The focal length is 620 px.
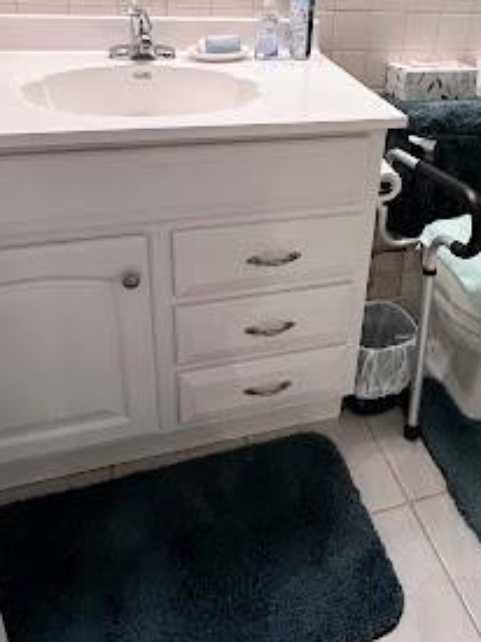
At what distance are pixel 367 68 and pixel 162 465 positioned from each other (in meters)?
1.13

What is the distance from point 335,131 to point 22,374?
28.5 inches

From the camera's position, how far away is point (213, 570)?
52.2 inches

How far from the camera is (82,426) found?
1.35 m

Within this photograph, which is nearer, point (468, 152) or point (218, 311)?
point (218, 311)

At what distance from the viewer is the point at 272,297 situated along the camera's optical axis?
4.17 ft

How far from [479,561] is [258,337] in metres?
0.64

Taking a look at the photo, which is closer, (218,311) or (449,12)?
(218,311)

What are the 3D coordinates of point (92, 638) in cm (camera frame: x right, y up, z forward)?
(-24, -53, 124)

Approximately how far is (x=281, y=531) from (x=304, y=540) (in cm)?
5

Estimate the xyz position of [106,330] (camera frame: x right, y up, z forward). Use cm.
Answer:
(-24, 0, 122)

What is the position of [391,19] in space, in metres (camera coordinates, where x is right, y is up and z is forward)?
(0.40, 0.81, 1.50)

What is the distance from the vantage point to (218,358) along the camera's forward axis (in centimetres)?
133

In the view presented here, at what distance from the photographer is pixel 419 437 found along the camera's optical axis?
1.58m

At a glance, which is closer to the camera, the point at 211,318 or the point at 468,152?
the point at 211,318

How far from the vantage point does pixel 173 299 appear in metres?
1.21

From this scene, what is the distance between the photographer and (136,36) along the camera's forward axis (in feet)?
4.35

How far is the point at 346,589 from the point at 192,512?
352 mm

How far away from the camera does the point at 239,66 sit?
4.37 feet

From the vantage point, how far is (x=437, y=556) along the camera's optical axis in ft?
4.37

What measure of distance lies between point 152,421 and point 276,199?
1.79 feet
